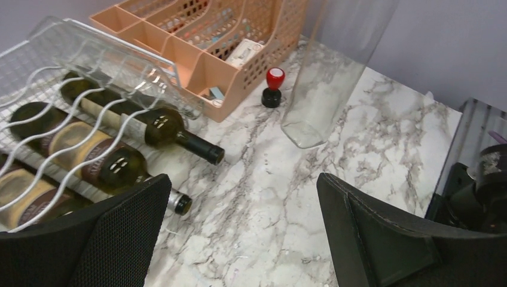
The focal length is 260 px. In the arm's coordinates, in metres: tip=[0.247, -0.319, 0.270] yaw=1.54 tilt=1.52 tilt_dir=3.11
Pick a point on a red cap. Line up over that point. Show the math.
Red cap: pixel (275, 75)
Where the gripper would land: (233, 272)
Offset right in the picture ≈ 0.059 m
Offset up in the picture ≈ 0.314 m
Picture right, in the arm's axes = (cos(yaw), sin(yaw)) = (cos(1.54), sin(1.54)) = (0.031, 1.000)
Picture up, in the arm's axes = (-sin(yaw), cos(yaw)) = (-1.000, 0.031)
Move = offset right × picture right + offset up × picture up = 0.059 × (0.031, 1.000) + 0.314 × (-1.000, 0.031) = (-0.312, 0.069) m
Goal = tip + move = (0.247, -0.319) + (-0.312, 0.069) = (-0.065, -0.250) m
Distance to move = √((-0.312)² + 0.069²) = 0.320 m
Lined up already (within 0.02 m)? 0.320 ≥ 0.02, so no
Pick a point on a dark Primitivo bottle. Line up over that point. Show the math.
Dark Primitivo bottle: pixel (16, 179)
Where the gripper would land: (233, 272)
Offset right in the picture ≈ -0.273 m
Offset up in the picture ≈ 0.085 m
Picture right, in the arm's axes = (cos(yaw), sin(yaw)) = (cos(1.54), sin(1.54)) = (0.031, 1.000)
Picture up, in the arm's axes = (-sin(yaw), cos(yaw)) = (-1.000, 0.031)
Move = offset right × picture right + offset up × picture up = -0.273 × (0.031, 1.000) + 0.085 × (-1.000, 0.031) = (-0.093, -0.270) m
Goal = tip + move = (0.247, -0.319) + (-0.093, -0.270) = (0.154, -0.589) m
Distance to move = √((-0.093)² + (-0.270)²) = 0.286 m
Lined up already (within 0.02 m)? 0.286 ≥ 0.02, so no
